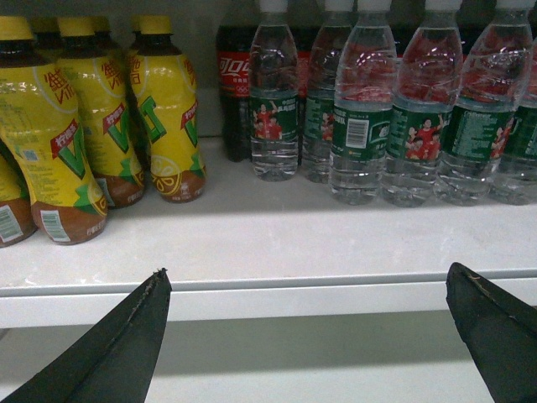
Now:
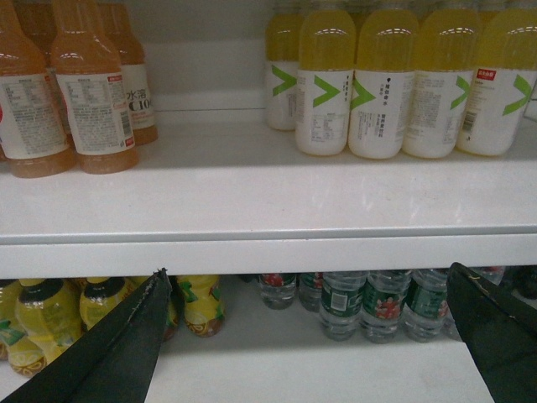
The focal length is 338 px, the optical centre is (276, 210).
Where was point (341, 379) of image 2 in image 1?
[362, 237]
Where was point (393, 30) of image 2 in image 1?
out of view
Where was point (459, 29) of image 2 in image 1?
out of view
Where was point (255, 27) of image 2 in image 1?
out of view
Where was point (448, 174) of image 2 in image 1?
out of view
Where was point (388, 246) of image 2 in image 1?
out of view
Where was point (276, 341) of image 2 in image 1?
[273, 205]
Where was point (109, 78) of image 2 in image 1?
out of view
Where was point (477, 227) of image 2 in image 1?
out of view
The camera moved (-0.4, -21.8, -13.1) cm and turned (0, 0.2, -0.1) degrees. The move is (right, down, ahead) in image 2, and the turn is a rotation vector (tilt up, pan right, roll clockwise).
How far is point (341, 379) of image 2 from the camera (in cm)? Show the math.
Same point in image 1: (362, 237)
Lens distortion: small
Without the rotation = (362, 237) rotated by (0, -0.2, 0.1) degrees = (361, 237)
Parallax in y = 237 - 379 = -142 px
Pixels from centre = 237 - 210 = 27 px
Depth = (focal length * move down - pixels from centre * move ahead) / parallax = (338 * (-21.8) - 27 * (-13.1)) / (-142) = (-7368.4 - (-353.7)) / (-142) = -7014.7 / (-142) = 49.4 cm
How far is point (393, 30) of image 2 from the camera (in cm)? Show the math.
Same point in image 1: out of view, so can't triangulate
Depth ≈ 34.4 cm
